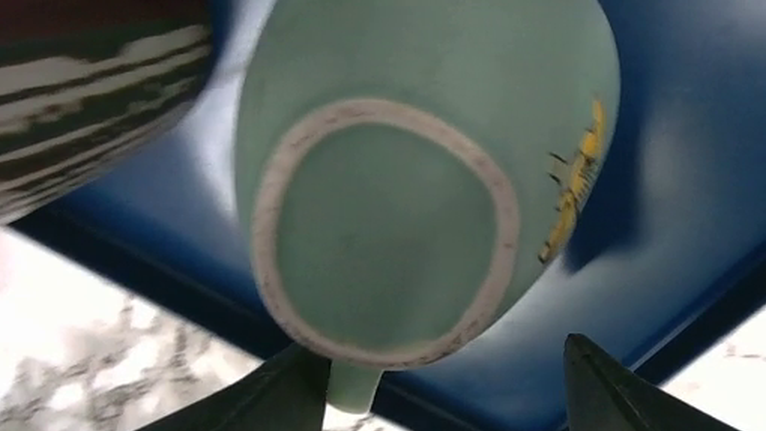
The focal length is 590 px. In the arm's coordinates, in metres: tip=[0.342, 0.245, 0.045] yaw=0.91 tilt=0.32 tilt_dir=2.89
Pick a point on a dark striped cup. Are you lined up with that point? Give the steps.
Dark striped cup: pixel (90, 44)
Where the gripper would land: (461, 288)
Error right in the picture ≈ -0.054 m
Error up in the picture ≈ 0.078 m
Picture right, in the arm's axes = (cos(yaw), sin(yaw)) = (cos(0.91), sin(0.91)) = (0.614, 0.790)
Picture up, in the arm's axes = (-sin(yaw), cos(yaw)) = (-0.790, 0.614)
Move = error right · picture right + error up · picture up = -0.054 · (0.614, 0.790) + 0.078 · (-0.790, 0.614) = (-0.095, 0.005) m
New position = tip + move = (0.342, 0.245) + (-0.095, 0.005) = (0.247, 0.250) m
Distance to move = √((-0.095)² + 0.005²) = 0.095 m
Lined up (within 0.02 m)? 0.095 ≥ 0.02, so no
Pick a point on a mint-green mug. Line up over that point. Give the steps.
Mint-green mug: pixel (437, 75)
Where the gripper would land: (461, 288)
Error right in the picture ≈ 0.005 m (measured parallel to the ground, though from here the point appears left of the landing spot)
Error up in the picture ≈ 0.075 m
Picture right, in the arm's axes = (cos(yaw), sin(yaw)) = (cos(0.91), sin(0.91)) = (0.614, 0.790)
Picture up, in the arm's axes = (-sin(yaw), cos(yaw)) = (-0.790, 0.614)
Move = error right · picture right + error up · picture up = 0.005 · (0.614, 0.790) + 0.075 · (-0.790, 0.614) = (-0.056, 0.050) m
New position = tip + move = (0.342, 0.245) + (-0.056, 0.050) = (0.286, 0.295) m
Distance to move = √((-0.056)² + 0.050²) = 0.075 m
Lined up to begin with (within 0.02 m)? 0.075 ≥ 0.02, so no
